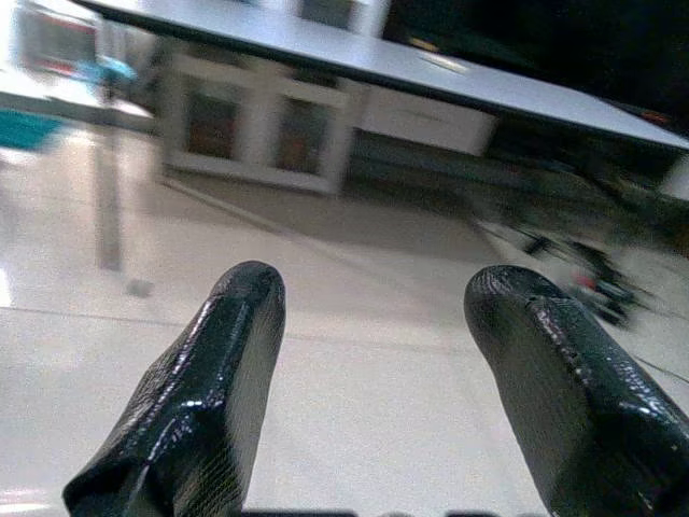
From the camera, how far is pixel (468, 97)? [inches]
About 39.1 inches.
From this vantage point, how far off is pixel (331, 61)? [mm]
Close to 948 millimetres.
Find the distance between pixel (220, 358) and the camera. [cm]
It's about 6.3 centimetres away.
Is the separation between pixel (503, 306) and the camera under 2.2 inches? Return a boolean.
false
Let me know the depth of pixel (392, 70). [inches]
40.1 inches from the camera.
